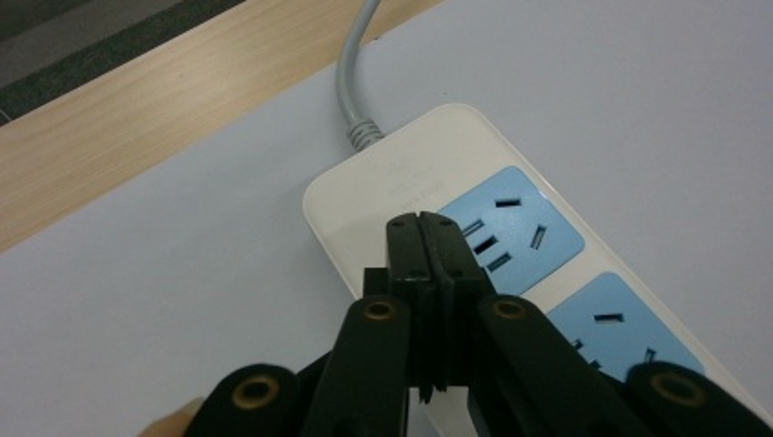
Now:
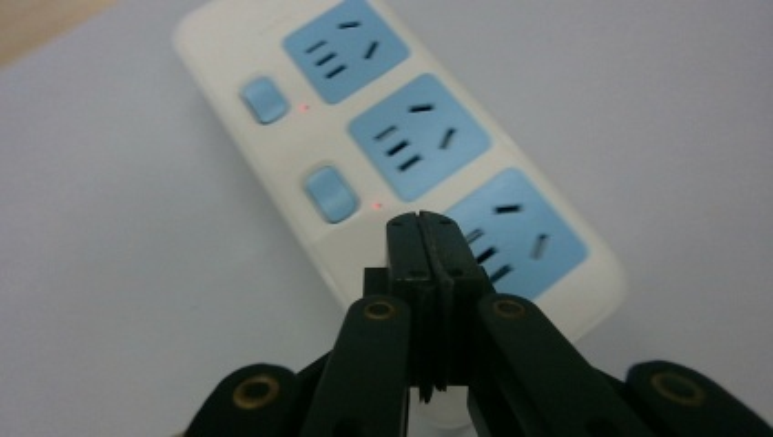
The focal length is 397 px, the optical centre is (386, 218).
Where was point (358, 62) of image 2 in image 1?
[524, 252]
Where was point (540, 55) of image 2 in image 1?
[691, 218]
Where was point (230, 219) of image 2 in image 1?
hidden
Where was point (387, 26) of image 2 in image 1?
[552, 207]
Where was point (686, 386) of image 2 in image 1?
on the gripper
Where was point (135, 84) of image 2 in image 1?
[234, 227]
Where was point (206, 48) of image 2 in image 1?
[341, 219]
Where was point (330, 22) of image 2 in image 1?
[485, 198]
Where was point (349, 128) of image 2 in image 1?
hidden
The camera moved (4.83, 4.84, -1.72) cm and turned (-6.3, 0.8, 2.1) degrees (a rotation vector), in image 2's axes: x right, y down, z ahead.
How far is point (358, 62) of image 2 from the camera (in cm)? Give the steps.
Match in image 1: (524, 252)
Lens distortion: small
Corrected for the turn = (524, 252) rotated by (6.3, -0.8, -2.1) degrees = (518, 203)
Shift in x = 518 − 358 = 160 px
Pixels from centre = 518 − 386 = 132 px
Depth = (focal length × move right − pixels from centre × move ahead) ÷ shift = (397 × 4.83 − 132 × (-1.72)) ÷ 160 = (1917.51 − (-227.04)) ÷ 160 = 2144.55 ÷ 160 = 13.4 cm
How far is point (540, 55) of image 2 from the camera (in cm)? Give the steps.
Match in image 1: (691, 218)
Lens distortion: small
Corrected for the turn = (691, 218) rotated by (6.3, -0.8, -2.1) degrees = (684, 163)
Shift in x = 684 − 540 = 144 px
Pixels from centre = 684 − 386 = 298 px
Depth = (focal length × move right − pixels from centre × move ahead) ÷ shift = (397 × 4.83 − 298 × (-1.72)) ÷ 144 = (1917.51 − (-512.56)) ÷ 144 = 2430.07 ÷ 144 = 16.9 cm
